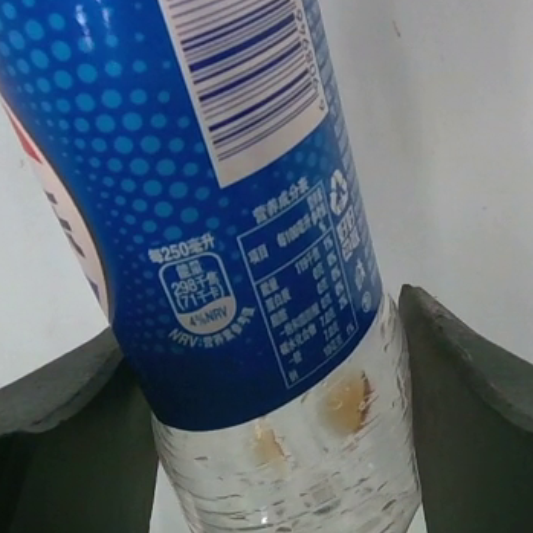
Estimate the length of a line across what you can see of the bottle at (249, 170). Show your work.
Actual size: about 4.7 cm
Edges: (75, 253), (344, 126)
Size in the image = sqrt((344 - 75)^2 + (253 - 126)^2) = 297 px
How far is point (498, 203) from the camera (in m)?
0.264
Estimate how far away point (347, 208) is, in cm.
10.0
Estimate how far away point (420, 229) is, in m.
0.286
